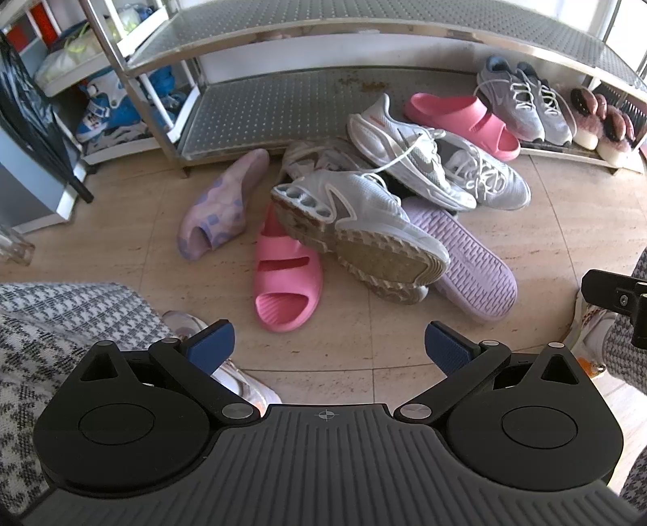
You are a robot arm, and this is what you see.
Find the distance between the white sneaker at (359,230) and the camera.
About 34.1 centimetres.

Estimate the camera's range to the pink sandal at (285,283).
Its depth is about 45.6 centimetres.

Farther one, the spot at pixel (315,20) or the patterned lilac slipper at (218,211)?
I'd go with the patterned lilac slipper at (218,211).

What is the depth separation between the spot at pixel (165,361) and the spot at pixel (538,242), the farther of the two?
Looks like 43.3 centimetres.

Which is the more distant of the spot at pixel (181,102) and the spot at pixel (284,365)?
That would be the spot at pixel (181,102).

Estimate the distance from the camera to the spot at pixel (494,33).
It's 33.7 centimetres away.

